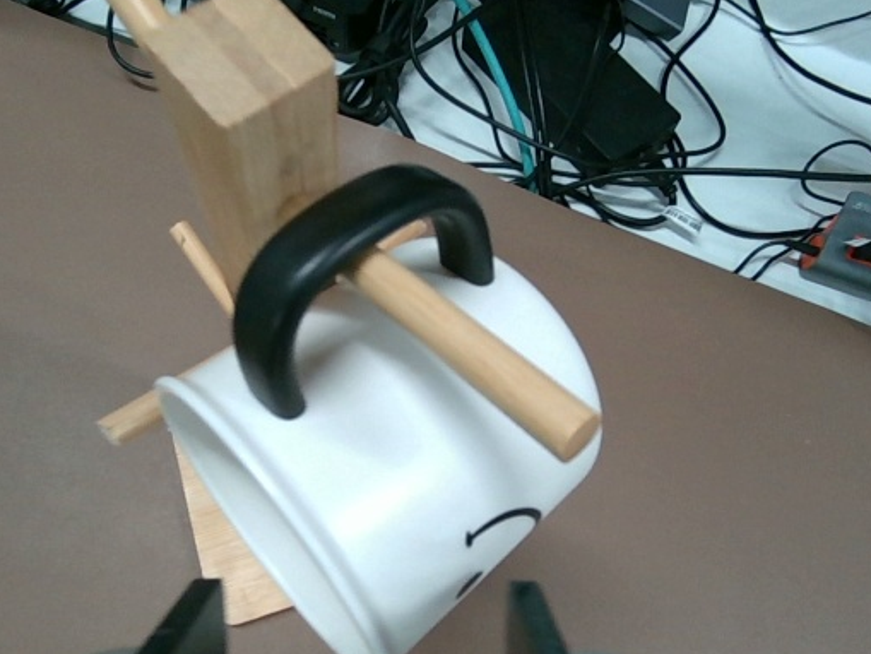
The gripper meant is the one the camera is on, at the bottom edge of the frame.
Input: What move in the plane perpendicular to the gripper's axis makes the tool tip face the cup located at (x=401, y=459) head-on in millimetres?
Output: Right: 9 millimeters / up: 49 millimeters.
